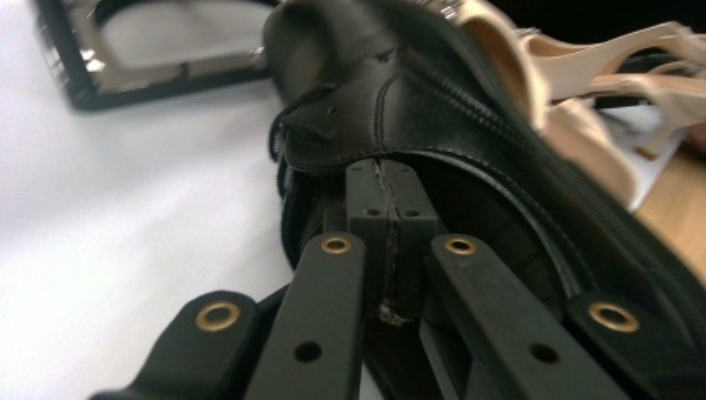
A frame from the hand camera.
<question>Would you say the surface at [473, 272] or the surface at [100, 244] is farther from the camera? Use a full sentence.</question>
<answer>Between the surface at [100, 244] and the surface at [473, 272], the one that lies farther from the camera is the surface at [100, 244].</answer>
<question>Under 0.06 m from the camera, the surface at [27, 319]? (Y/N)</question>
<answer>N</answer>
<question>Depth estimate for the surface at [247, 314], please. [metres] Roughly is fine. Use a full sentence.</question>
<answer>From the viewpoint of this photo, the surface at [247, 314] is 0.06 m away.</answer>
